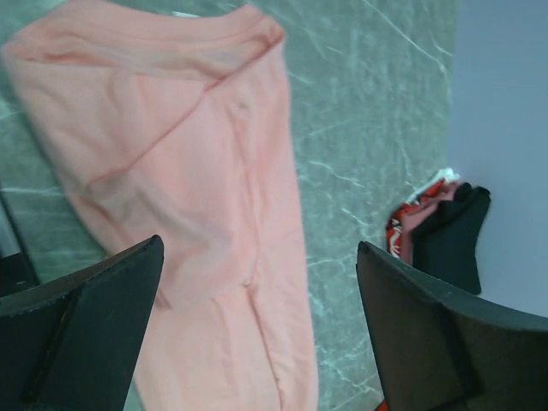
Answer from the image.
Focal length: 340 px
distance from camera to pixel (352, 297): 56 cm
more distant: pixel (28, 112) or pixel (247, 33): pixel (247, 33)
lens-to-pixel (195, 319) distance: 36 cm
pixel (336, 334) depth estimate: 55 cm
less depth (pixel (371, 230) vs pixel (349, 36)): pixel (349, 36)
